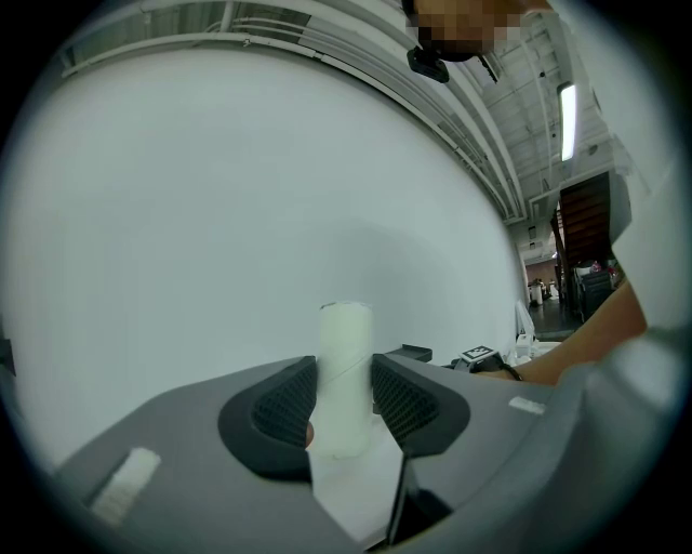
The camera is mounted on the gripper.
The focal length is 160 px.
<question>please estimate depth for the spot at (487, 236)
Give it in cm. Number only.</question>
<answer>109.7</answer>
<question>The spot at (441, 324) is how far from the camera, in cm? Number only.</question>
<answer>51.1</answer>
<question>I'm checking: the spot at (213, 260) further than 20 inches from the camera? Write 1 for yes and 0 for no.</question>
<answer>0</answer>
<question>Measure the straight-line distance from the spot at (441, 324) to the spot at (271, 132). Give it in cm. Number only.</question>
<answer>79.0</answer>
